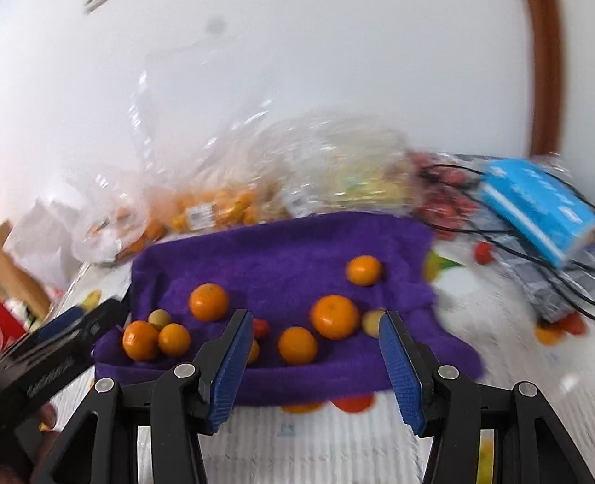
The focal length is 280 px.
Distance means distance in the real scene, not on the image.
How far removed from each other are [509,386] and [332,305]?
178mm

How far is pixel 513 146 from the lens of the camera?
1.444 feet

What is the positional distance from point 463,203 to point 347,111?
9.80 inches

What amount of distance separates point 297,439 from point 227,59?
1.304 ft

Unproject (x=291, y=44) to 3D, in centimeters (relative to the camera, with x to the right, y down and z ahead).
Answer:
(-1.4, -31.7, 37.7)

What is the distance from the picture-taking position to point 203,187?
38.8 cm

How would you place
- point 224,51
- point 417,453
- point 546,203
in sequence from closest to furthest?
point 417,453 < point 546,203 < point 224,51

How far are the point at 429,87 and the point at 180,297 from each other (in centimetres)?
50.9

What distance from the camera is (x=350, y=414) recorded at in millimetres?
194

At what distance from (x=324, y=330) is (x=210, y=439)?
0.143 metres

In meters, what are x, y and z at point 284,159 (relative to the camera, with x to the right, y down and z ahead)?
(-0.017, -0.100, 0.333)

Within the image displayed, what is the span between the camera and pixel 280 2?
0.330m

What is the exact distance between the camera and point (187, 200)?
41.4 cm

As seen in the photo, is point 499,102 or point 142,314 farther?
point 499,102

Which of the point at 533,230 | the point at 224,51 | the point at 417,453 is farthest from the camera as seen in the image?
the point at 224,51

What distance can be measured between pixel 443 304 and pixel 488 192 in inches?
7.10

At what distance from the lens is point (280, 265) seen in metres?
0.345

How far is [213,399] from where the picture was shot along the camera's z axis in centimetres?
6.8

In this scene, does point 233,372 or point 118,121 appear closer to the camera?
point 233,372

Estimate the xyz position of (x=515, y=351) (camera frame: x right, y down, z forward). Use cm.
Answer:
(19.6, 9.9, 18.7)

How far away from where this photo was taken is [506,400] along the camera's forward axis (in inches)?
2.29

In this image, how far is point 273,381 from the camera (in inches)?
7.82

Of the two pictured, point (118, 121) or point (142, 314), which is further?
point (118, 121)
